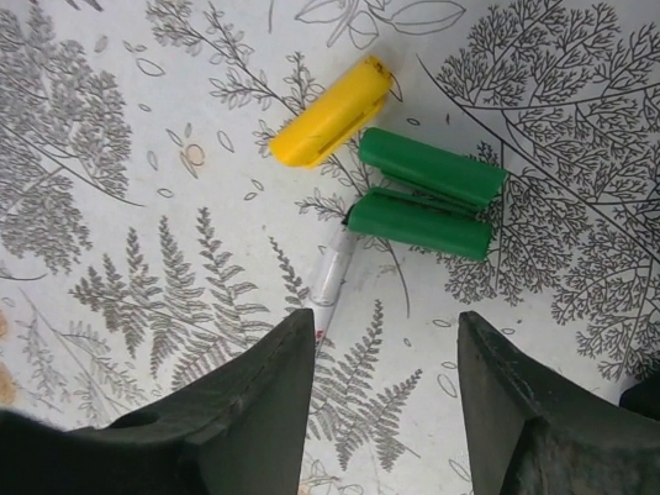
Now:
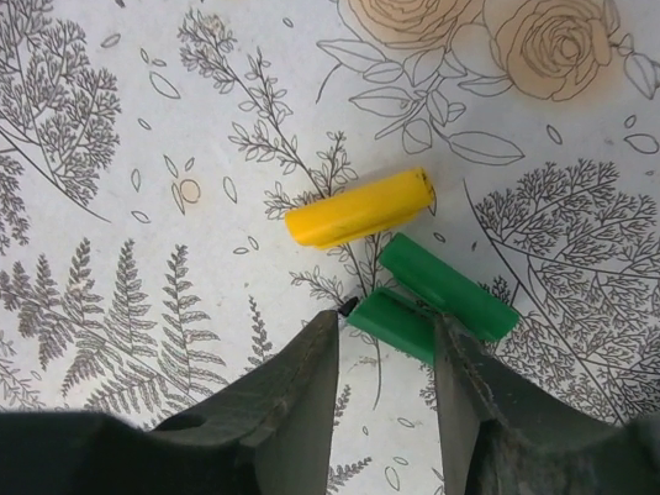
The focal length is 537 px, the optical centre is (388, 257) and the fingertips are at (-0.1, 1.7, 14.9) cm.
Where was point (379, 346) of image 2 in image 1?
[393, 250]
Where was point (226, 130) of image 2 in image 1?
[207, 87]
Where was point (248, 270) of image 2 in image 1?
[261, 213]
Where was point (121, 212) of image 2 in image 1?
[150, 194]
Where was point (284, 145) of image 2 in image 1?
[255, 83]
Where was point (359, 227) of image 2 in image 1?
[335, 133]
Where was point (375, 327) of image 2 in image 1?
[383, 229]
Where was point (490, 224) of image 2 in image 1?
[455, 91]
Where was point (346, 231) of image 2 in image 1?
[324, 141]
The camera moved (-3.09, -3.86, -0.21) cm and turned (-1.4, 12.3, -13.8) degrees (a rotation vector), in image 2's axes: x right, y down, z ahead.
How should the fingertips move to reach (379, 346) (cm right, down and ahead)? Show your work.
Match in image 1: (393, 250)
Lens distortion: small
Corrected for the turn = (393, 250) rotated by (1.4, -12.3, 13.8) degrees = (280, 224)
Parallax in y = 224 - 346 = -122 px
Pixels from centre = 224 - 257 = -33 px
Depth = (focal length * move down - pixels from centre * move ahead) / parallax = (537 * (-3.86) - (-33) * (-0.21)) / (-122) = (-2072.82 - 6.93) / (-122) = -2079.75 / (-122) = 17.0 cm
Right of the camera = (x - centre x) * depth / focal length = (379 - 388) * 17.0 / 537 = -0.3 cm
Down from the camera = (y - centre y) * depth / focal length = (346 - 257) * 17.0 / 537 = 2.8 cm
Offset = (right, down, depth) - fingertips = (-0.3, 2.8, 17.0) - (-0.1, 1.7, 14.9) = (-0.2, 1.1, 2.1) cm
Between the fingers? no
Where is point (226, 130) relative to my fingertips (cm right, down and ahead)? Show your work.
Match in image 1: (207, 87)
Lens distortion: small
Corrected for the turn = (207, 87) rotated by (1.4, -12.3, 13.8) degrees = (120, -2)
Parallax in y = -2 - 130 = -132 px
Pixels from centre = -2 - 257 = -259 px
Depth = (focal length * move down - pixels from centre * move ahead) / parallax = (537 * (-3.86) - (-259) * (-0.21)) / (-132) = (-2072.82 - 54.39) / (-132) = -2127.21 / (-132) = 16.1 cm
Right of the camera = (x - centre x) * depth / focal length = (226 - 388) * 16.1 / 537 = -4.9 cm
Down from the camera = (y - centre y) * depth / focal length = (130 - 257) * 16.1 / 537 = -3.8 cm
Offset = (right, down, depth) - fingertips = (-4.9, -3.8, 16.1) - (-0.1, 1.7, 14.9) = (-4.8, -5.5, 1.2) cm
Between the fingers? no
